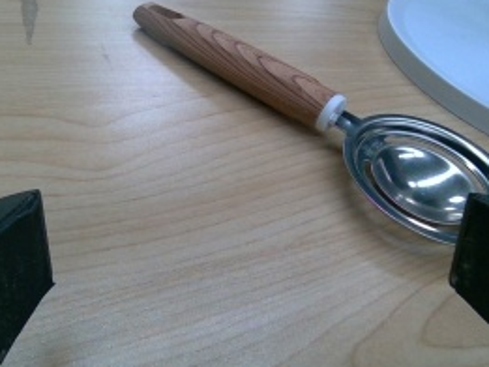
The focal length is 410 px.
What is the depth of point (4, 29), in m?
0.201
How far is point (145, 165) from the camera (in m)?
0.157
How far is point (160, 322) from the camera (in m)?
0.117
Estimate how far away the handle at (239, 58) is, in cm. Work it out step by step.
Real span ≈ 1.8 cm
Edge pixels: (228, 79), (247, 44)
Apparent span = √((247 − 228)² + (79 − 44)²) = 40 px
Distance from the camera = focal length × real span / apparent span = 410 × 1.8 / 40 = 18.4 cm
